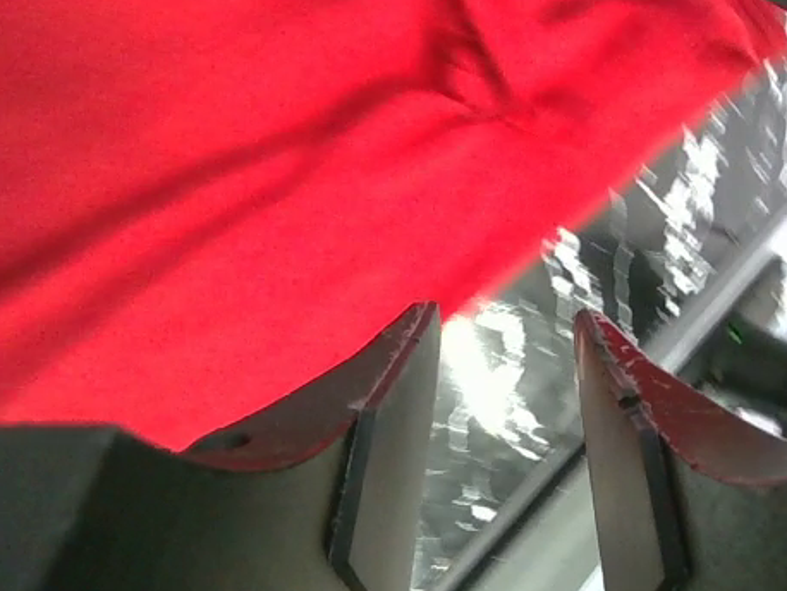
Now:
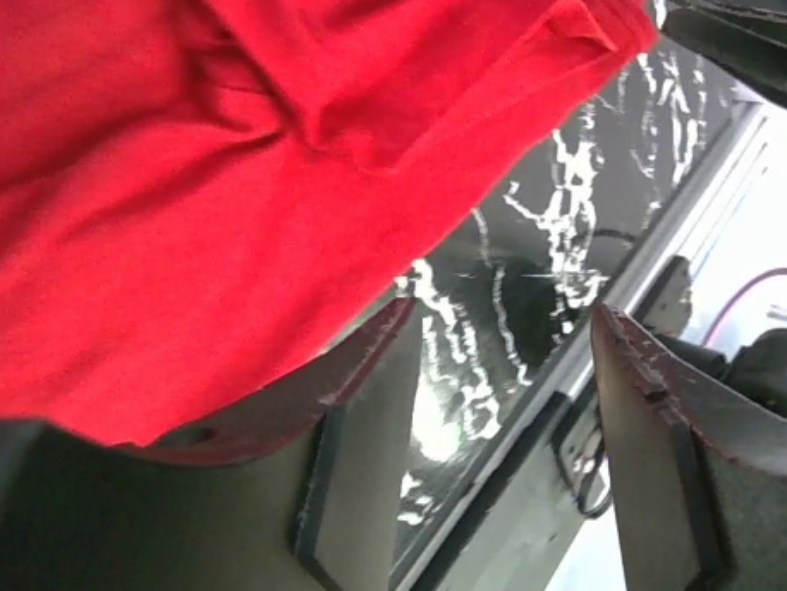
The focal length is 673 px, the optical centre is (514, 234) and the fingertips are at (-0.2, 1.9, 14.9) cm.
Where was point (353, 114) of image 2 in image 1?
[548, 99]
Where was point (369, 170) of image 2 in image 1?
[551, 148]
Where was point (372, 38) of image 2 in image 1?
[569, 35]
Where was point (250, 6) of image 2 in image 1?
[487, 3]
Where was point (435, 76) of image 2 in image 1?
[611, 71]
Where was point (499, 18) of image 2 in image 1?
[664, 23]
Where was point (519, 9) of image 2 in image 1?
[680, 17]
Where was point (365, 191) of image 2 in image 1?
[542, 165]
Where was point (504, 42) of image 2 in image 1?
[665, 44]
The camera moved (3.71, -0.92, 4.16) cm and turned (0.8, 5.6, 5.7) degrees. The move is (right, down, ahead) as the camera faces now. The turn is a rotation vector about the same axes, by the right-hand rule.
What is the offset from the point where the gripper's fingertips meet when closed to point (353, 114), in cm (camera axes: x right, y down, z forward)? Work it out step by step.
Same point in image 1: (548, 99)
Lens distortion: small
Without the rotation = (548, 99) rotated by (-0.8, -5.6, -5.7) degrees = (469, 109)
Shift in x = 469 - 353 = 116 px
Pixels from centre = 469 - 514 = -45 px
Depth = (focal length * move right - pixels from centre * move ahead) / shift = (673 * 3.71 - (-45) * 4.16) / 116 = (2496.83 - (-187.2)) / 116 = 2684.03 / 116 = 23.1 cm
Right of the camera = (x - centre x) * depth / focal length = (353 - 514) * 23.1 / 673 = -5.5 cm
Down from the camera = (y - centre y) * depth / focal length = (114 - 234) * 23.1 / 673 = -4.1 cm
From the fingertips = (right, down, depth) - fingertips = (-5.5, -4.1, 23.1) - (-0.2, 1.9, 14.9) = (-5.3, -6.0, 8.2) cm
Would closing now pinch that exact spot? no
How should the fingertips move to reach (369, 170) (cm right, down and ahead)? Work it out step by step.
Same point in image 1: (551, 148)
Lens distortion: small
Without the rotation = (551, 148) rotated by (-0.8, -5.6, -5.7) degrees = (477, 158)
Shift in x = 477 - 369 = 108 px
Pixels from centre = 477 - 514 = -37 px
Depth = (focal length * move right - pixels from centre * move ahead) / shift = (673 * 3.71 - (-37) * 4.16) / 108 = (2496.83 - (-153.92)) / 108 = 2650.75 / 108 = 24.5 cm
Right of the camera = (x - centre x) * depth / focal length = (369 - 514) * 24.5 / 673 = -5.3 cm
Down from the camera = (y - centre y) * depth / focal length = (170 - 234) * 24.5 / 673 = -2.3 cm
From the fingertips = (right, down, depth) - fingertips = (-5.3, -2.3, 24.5) - (-0.2, 1.9, 14.9) = (-5.1, -4.2, 9.6) cm
Would closing now pinch that exact spot? no
